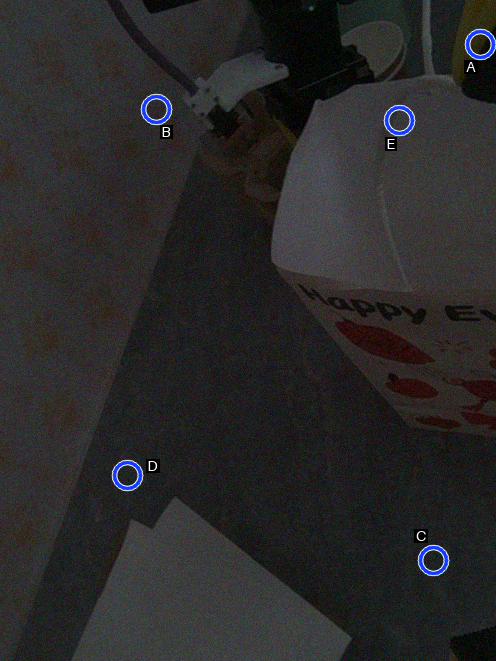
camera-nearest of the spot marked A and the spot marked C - The spot marked A.
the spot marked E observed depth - 281 millimetres.
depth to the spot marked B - 791 millimetres.
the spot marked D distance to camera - 604 millimetres.
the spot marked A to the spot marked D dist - 586 millimetres.
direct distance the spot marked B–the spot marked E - 585 millimetres.
